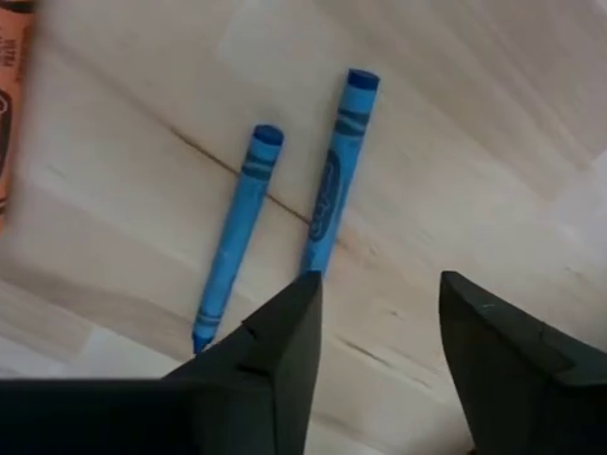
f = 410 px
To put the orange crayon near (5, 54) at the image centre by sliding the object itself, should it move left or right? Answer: right
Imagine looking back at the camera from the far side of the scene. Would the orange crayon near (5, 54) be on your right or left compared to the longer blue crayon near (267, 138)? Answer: right
